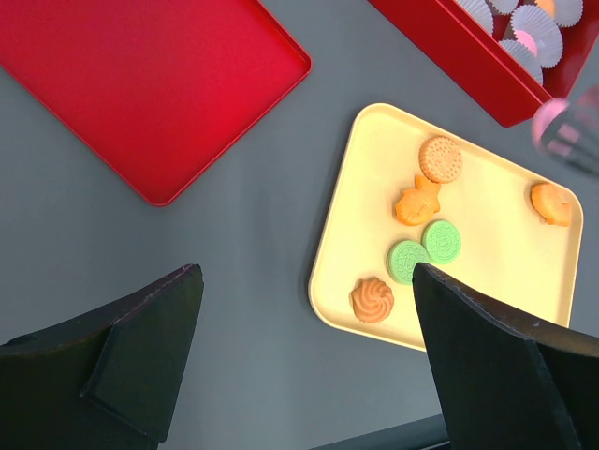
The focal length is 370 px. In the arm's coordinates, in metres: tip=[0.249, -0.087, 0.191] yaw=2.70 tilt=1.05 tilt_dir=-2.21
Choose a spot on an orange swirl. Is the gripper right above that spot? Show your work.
Orange swirl: pixel (371, 295)
Where the gripper would land: (244, 277)
Error right in the picture ≈ 0.114 m
Error up in the picture ≈ -0.017 m
Picture right, in the arm's axes = (cos(yaw), sin(yaw)) = (cos(2.70), sin(2.70)) = (-0.904, 0.427)
Picture up, in the arm's axes = (-sin(yaw), cos(yaw)) = (-0.427, -0.904)
Move = error right × picture right + error up × picture up = 0.114 × (-0.904, 0.427) + (-0.017) × (-0.427, -0.904) = (-0.096, 0.064) m
Target = tip + move = (0.249, -0.087) + (-0.096, 0.064) = (0.153, -0.023) m
Distance to move = √((-0.096)² + 0.064²) = 0.115 m
Lined up (within 0.02 m)? 0.115 ≥ 0.02, so no
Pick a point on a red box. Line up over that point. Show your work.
Red box: pixel (437, 25)
Where the gripper would land: (244, 277)
Error right in the picture ≈ 0.175 m
Error up in the picture ≈ 0.243 m
Picture right, in the arm's axes = (cos(yaw), sin(yaw)) = (cos(2.70), sin(2.70)) = (-0.904, 0.427)
Picture up, in the arm's axes = (-sin(yaw), cos(yaw)) = (-0.427, -0.904)
Move = error right × picture right + error up × picture up = 0.175 × (-0.904, 0.427) + 0.243 × (-0.427, -0.904) = (-0.262, -0.145) m
Target = tip + move = (0.249, -0.087) + (-0.262, -0.145) = (-0.013, -0.232) m
Distance to move = √((-0.262)² + (-0.145)²) = 0.299 m
Lined up to begin with (within 0.02 m)? 0.299 ≥ 0.02, so no
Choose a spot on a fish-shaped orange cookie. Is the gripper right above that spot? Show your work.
Fish-shaped orange cookie: pixel (416, 205)
Where the gripper would land: (244, 277)
Error right in the picture ≈ 0.160 m
Error up in the picture ≈ 0.068 m
Picture right, in the arm's axes = (cos(yaw), sin(yaw)) = (cos(2.70), sin(2.70)) = (-0.904, 0.427)
Picture up, in the arm's axes = (-sin(yaw), cos(yaw)) = (-0.427, -0.904)
Move = error right × picture right + error up × picture up = 0.160 × (-0.904, 0.427) + 0.068 × (-0.427, -0.904) = (-0.174, 0.007) m
Target = tip + move = (0.249, -0.087) + (-0.174, 0.007) = (0.075, -0.080) m
Distance to move = √((-0.174)² + 0.007²) = 0.174 m
Lined up (within 0.02 m)? 0.174 ≥ 0.02, so no
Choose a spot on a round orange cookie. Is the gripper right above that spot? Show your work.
Round orange cookie: pixel (440, 152)
Where the gripper would land: (244, 277)
Error right in the picture ≈ 0.194 m
Error up in the picture ≈ 0.126 m
Picture right, in the arm's axes = (cos(yaw), sin(yaw)) = (cos(2.70), sin(2.70)) = (-0.904, 0.427)
Picture up, in the arm's axes = (-sin(yaw), cos(yaw)) = (-0.427, -0.904)
Move = error right × picture right + error up × picture up = 0.194 × (-0.904, 0.427) + 0.126 × (-0.427, -0.904) = (-0.229, -0.031) m
Target = tip + move = (0.249, -0.087) + (-0.229, -0.031) = (0.020, -0.118) m
Distance to move = √((-0.229)² + (-0.031)²) = 0.231 m
Lined up (within 0.02 m)? 0.231 ≥ 0.02, so no
